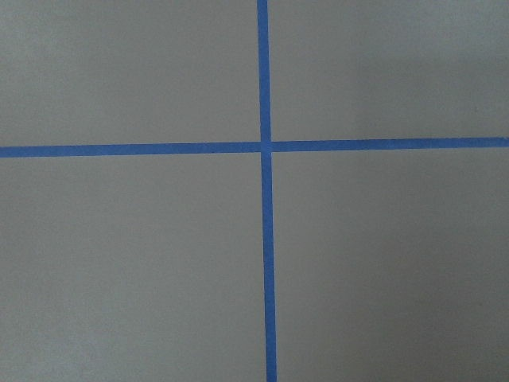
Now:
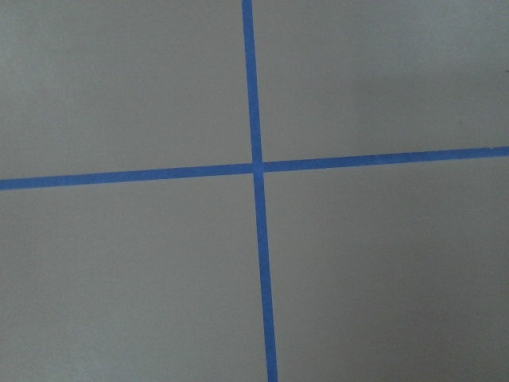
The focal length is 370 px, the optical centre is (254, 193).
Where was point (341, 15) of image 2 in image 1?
out of view
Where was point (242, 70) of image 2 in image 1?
[253, 45]
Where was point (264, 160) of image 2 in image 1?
[273, 139]
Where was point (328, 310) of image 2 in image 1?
[331, 295]
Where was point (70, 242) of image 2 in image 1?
[69, 215]
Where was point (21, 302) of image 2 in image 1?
[17, 275]
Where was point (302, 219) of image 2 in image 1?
[309, 201]
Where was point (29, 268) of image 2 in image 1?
[26, 240]
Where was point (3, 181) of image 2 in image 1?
[1, 148]
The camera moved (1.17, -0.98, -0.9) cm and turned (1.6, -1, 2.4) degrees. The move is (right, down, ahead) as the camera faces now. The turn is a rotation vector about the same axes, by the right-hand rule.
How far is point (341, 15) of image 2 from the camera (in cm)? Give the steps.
In image 1: out of view, so can't triangulate
Depth: about 36.4 cm
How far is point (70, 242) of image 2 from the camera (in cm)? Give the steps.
In image 1: (69, 215)
Lens distortion: small
With the camera's turn undone = (69, 215) rotated by (-1.6, 1, -2.4) degrees = (78, 233)
Shift in y = 233 - 242 = -9 px, too small to triangulate
Depth: about 35.4 cm
